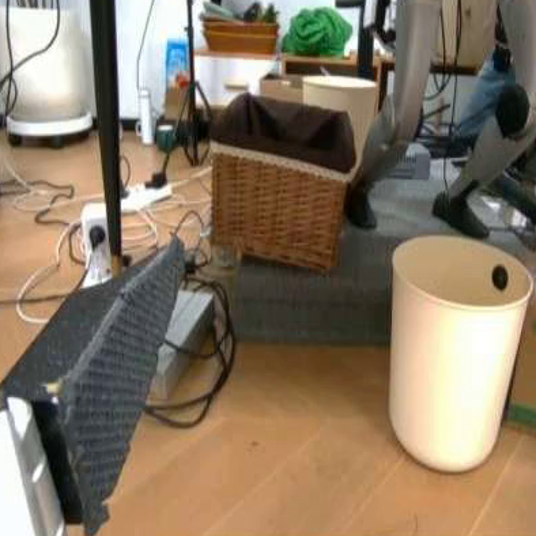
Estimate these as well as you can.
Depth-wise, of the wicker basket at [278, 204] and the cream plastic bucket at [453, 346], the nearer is the cream plastic bucket.
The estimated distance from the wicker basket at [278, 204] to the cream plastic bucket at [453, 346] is 48.8 centimeters.
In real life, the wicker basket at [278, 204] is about 29.3 centimeters long.
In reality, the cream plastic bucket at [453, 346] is 19.2 centimeters wide.
